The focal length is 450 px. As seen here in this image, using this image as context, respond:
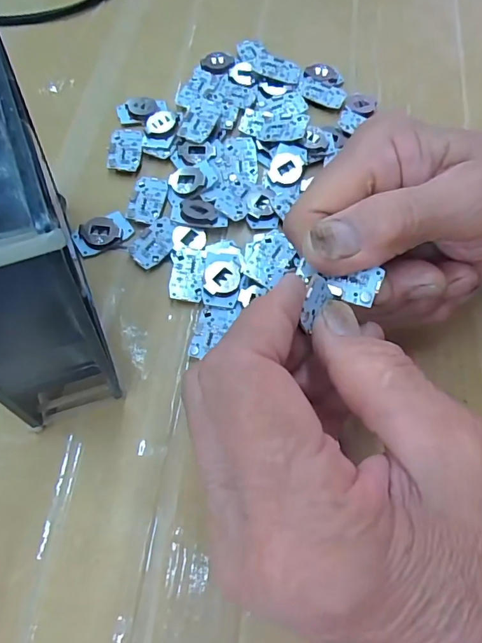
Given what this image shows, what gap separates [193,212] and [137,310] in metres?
0.060

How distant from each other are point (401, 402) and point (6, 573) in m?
0.165

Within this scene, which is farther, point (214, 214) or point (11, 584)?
point (214, 214)

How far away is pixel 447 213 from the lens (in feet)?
0.495

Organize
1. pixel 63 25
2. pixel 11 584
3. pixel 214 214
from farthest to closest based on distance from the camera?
1. pixel 63 25
2. pixel 214 214
3. pixel 11 584

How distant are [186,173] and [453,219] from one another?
14.7cm

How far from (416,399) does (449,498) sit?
2.6 cm

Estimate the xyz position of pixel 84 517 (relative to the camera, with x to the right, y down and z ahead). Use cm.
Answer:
(-6.4, 8.0, 18.1)

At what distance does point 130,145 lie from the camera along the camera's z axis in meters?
0.260

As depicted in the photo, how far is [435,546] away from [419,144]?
0.138 m

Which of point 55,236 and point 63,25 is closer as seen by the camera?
point 55,236

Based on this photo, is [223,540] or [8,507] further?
[8,507]

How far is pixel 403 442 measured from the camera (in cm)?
11.2

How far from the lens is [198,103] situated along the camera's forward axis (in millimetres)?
270

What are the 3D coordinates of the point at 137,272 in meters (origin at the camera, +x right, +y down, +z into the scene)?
(-0.053, -0.025, 0.231)

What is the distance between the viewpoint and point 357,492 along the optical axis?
0.310 feet

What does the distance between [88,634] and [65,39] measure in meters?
0.336

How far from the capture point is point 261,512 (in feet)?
0.300

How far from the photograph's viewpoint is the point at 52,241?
0.100 meters

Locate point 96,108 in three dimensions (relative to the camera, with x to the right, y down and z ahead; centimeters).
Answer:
(-9.1, -13.4, 28.8)

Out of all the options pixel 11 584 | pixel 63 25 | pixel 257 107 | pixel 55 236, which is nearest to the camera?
pixel 55 236

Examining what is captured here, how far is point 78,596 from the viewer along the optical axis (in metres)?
0.171

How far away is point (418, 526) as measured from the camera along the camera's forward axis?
0.095 m
